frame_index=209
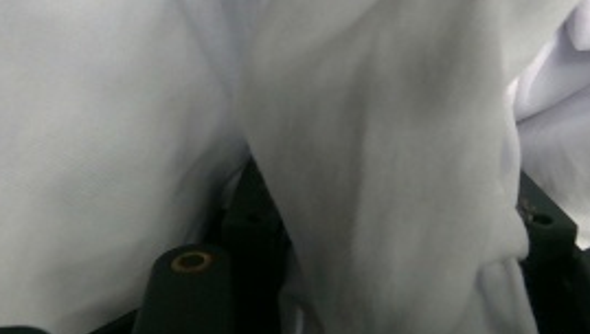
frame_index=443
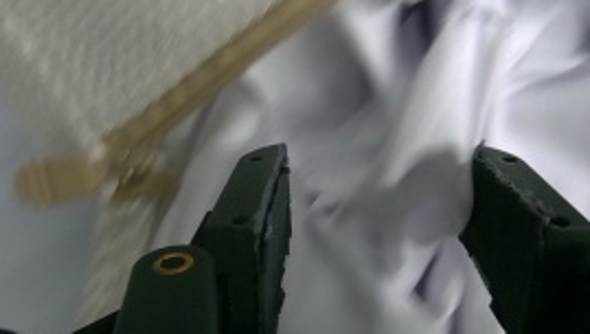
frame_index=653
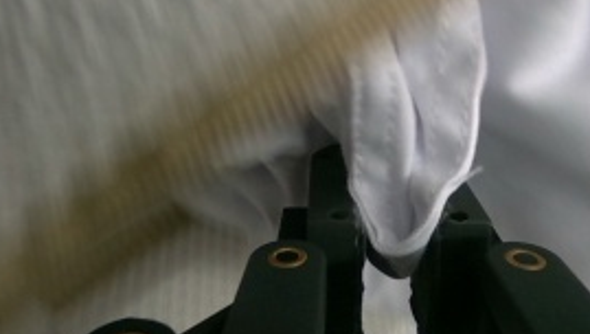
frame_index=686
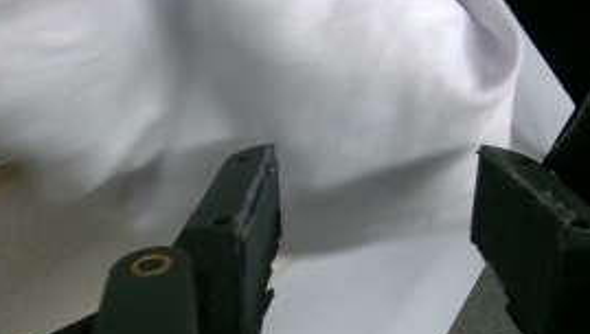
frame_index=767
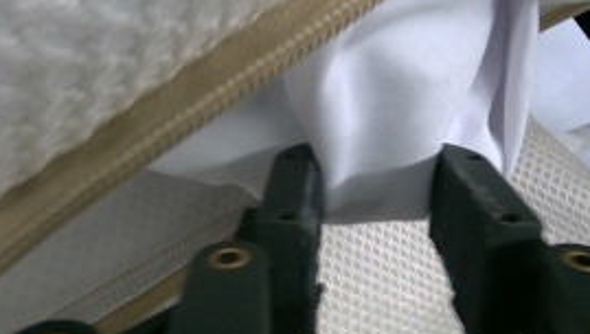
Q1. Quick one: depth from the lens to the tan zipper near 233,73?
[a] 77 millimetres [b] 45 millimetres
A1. [a]

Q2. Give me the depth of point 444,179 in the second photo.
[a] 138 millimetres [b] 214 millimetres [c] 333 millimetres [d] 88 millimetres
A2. [d]

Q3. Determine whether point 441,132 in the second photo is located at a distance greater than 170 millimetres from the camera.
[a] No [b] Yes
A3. [a]

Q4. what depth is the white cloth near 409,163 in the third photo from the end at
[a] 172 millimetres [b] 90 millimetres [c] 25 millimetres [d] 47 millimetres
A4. [b]

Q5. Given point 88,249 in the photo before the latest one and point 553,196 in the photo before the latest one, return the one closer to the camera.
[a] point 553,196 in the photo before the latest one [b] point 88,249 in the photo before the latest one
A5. [a]

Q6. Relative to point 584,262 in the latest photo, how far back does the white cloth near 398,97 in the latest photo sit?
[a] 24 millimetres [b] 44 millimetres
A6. [a]

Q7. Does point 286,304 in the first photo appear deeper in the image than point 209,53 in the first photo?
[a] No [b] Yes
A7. [a]

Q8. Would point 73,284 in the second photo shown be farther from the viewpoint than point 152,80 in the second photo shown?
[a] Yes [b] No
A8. [a]

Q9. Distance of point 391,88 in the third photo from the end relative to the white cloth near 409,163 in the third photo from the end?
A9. 15 millimetres.

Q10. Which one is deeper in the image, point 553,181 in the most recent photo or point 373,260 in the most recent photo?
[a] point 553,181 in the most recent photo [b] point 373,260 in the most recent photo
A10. [a]

